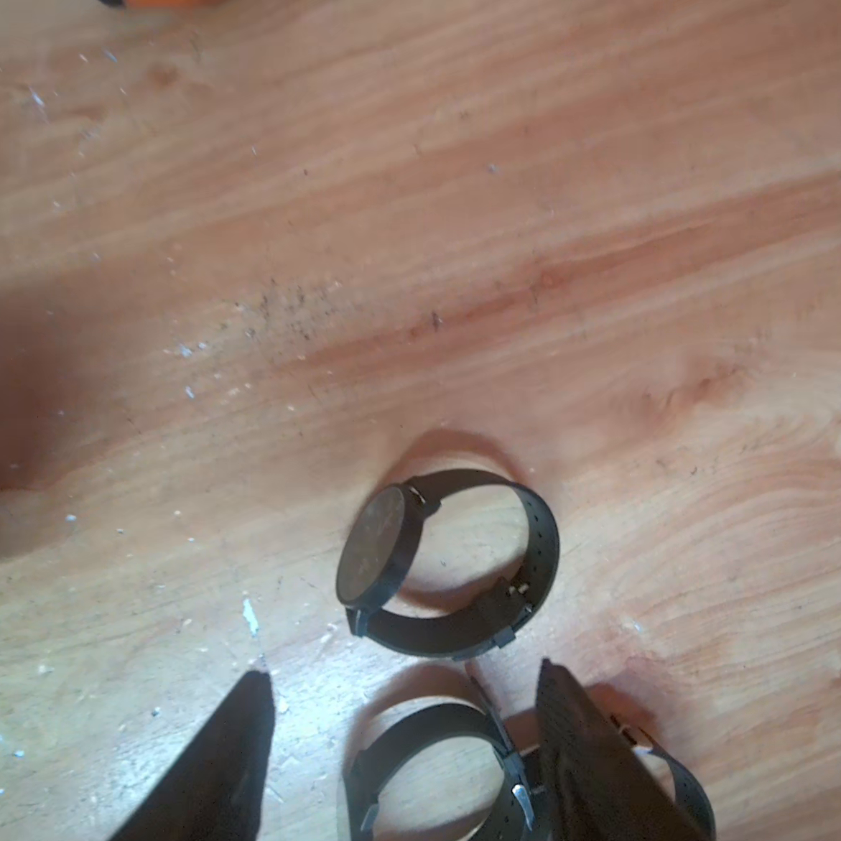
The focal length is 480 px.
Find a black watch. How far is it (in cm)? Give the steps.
Location: (458, 635)
Edges: (353, 526), (542, 600)
Apparent size = √((542 − 353)² + (600 − 526)²) = 203 px
True size ≈ 7.1 cm
Depth = focal length × true size / apparent size = 480 × 7.1 / 203 = 16.8 cm
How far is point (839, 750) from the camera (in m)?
0.190
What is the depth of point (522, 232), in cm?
18.5
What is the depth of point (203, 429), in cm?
18.2
